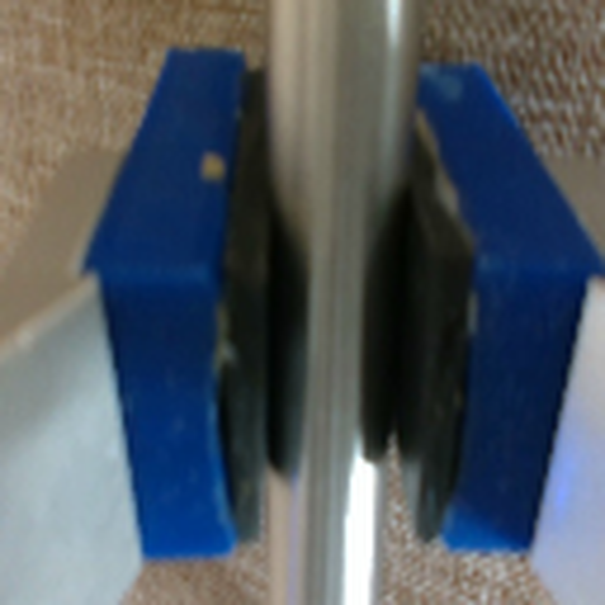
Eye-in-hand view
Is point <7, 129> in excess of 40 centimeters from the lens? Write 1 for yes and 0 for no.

0

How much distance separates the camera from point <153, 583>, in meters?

It's roughly 0.265 meters from the lens.

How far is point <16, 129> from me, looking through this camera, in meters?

It's about 0.222 meters away.

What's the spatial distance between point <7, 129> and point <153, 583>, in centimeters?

I get 15.6 centimeters.

